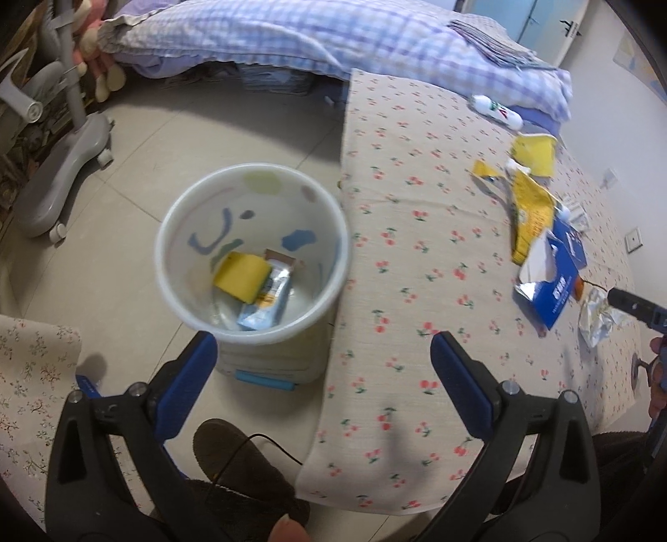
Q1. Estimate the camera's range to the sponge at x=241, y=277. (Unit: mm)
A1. approximately 332 mm

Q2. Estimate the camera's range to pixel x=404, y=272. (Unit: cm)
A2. approximately 21.5 cm

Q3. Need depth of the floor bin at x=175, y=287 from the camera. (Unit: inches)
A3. approximately 8.1 in

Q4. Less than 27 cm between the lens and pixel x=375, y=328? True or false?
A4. true

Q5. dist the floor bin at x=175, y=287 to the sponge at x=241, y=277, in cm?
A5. approximately 12.8 cm

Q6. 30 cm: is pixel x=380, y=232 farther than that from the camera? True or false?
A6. false

